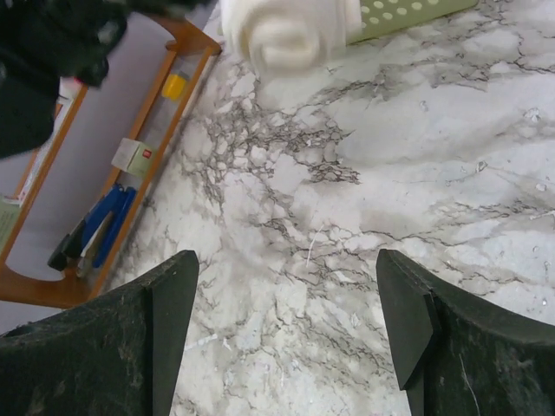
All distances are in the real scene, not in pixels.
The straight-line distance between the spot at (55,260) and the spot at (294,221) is 51 centimeters.
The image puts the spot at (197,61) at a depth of 66 centimeters.
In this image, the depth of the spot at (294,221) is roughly 37 centimeters.
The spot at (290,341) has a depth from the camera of 32 centimeters.
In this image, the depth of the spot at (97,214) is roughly 66 centimeters.
